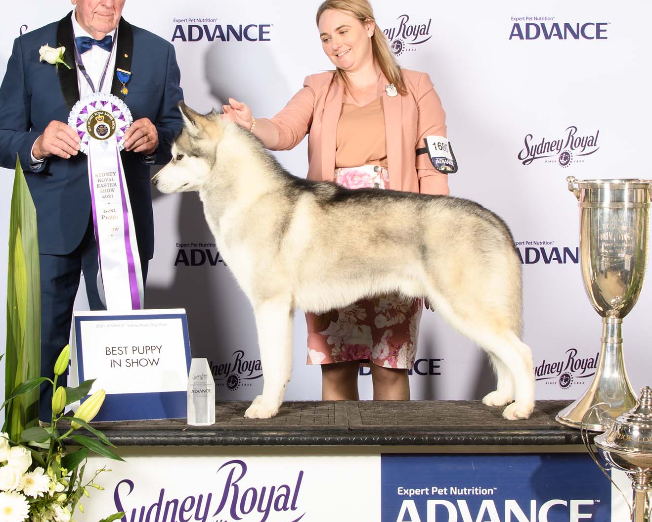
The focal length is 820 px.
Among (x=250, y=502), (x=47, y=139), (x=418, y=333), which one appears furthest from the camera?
(x=418, y=333)

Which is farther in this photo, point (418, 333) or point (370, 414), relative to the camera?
point (418, 333)

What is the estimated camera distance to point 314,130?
3.96 m

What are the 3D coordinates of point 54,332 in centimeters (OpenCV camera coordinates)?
(-133, 35, 407)

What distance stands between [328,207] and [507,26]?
2388 millimetres

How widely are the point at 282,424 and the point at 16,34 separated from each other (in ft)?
11.1

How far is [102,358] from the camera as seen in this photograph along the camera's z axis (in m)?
3.20

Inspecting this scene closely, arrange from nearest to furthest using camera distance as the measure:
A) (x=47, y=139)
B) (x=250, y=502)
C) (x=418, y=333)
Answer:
(x=250, y=502), (x=47, y=139), (x=418, y=333)

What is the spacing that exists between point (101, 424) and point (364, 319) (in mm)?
1411

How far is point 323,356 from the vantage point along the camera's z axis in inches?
160

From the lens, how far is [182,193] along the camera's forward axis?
5.17 meters

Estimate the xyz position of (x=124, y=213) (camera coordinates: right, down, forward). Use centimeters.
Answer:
(-93, -22, 383)

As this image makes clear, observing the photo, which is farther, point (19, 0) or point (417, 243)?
point (19, 0)

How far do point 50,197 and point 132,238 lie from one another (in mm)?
531

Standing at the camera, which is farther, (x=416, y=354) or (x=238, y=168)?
(x=416, y=354)

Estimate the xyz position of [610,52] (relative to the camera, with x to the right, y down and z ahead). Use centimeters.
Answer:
(176, -130, 505)

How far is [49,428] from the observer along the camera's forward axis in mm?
2841

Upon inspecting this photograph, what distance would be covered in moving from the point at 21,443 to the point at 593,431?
196 cm

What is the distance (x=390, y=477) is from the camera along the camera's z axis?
295 centimetres

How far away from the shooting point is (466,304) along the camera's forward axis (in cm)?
316

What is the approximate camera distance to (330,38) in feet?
12.5

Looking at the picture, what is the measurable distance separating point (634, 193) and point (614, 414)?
835 millimetres

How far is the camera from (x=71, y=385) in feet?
15.3
